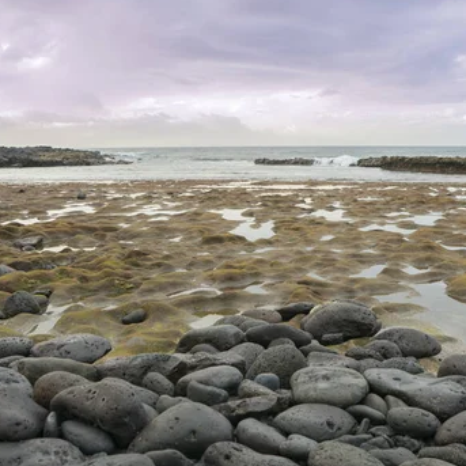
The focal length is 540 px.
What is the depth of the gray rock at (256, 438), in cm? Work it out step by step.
Edge pixels: (235, 426), (281, 447)
Physical size: about 28.1 cm
Size in the image = sqrt((281 - 235)^2 + (447 - 426)^2) = 51 px
Distance = focal length * physical size / size in the image = 540 * 28.1 / 51 = 297.5 cm
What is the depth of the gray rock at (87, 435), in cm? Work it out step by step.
Edge pixels: (61, 422), (114, 451)
Physical size: about 33.1 cm
Size in the image = sqrt((114 - 61)^2 + (451 - 422)^2) = 60 px
Distance = focal length * physical size / size in the image = 540 * 33.1 / 60 = 297.9 cm
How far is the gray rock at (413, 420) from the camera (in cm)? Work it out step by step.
Edge pixels: (386, 414), (439, 426)
Physical size: about 32.6 cm
Size in the image = sqrt((439 - 386)^2 + (426 - 414)^2) = 54 px
Distance = focal length * physical size / size in the image = 540 * 32.6 / 54 = 326.0 cm
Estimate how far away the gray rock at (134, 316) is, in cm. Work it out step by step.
Edge pixels: (120, 322), (147, 312)
Physical size: about 28.8 cm
Size in the image = sqrt((147 - 120)^2 + (322 - 312)^2) = 29 px
Distance = focal length * physical size / size in the image = 540 * 28.8 / 29 = 536.3 cm
